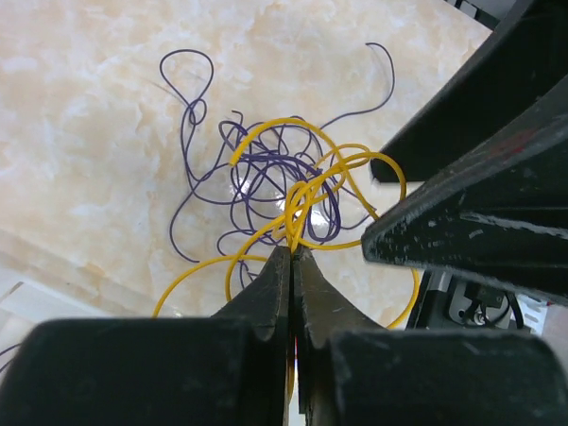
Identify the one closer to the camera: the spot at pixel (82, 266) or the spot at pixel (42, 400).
That would be the spot at pixel (42, 400).
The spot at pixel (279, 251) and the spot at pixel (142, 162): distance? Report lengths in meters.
0.229 m
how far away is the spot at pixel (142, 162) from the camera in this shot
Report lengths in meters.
It's about 0.322 m away.
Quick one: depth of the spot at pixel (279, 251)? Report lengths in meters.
Close to 0.136 m.
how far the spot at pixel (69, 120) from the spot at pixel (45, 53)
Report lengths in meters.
They're about 0.063 m apart.
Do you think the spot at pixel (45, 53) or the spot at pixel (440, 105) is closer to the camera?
The spot at pixel (440, 105).
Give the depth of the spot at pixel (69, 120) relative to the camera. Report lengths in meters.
The spot at pixel (69, 120) sits about 0.313 m away.
